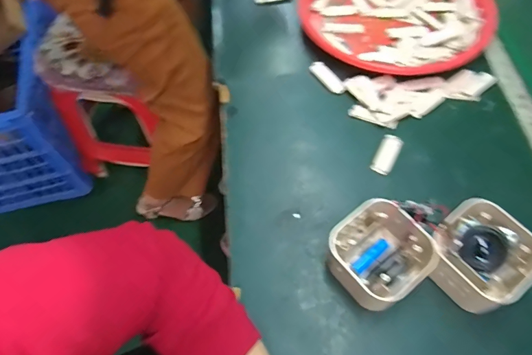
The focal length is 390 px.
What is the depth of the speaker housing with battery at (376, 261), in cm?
41.0
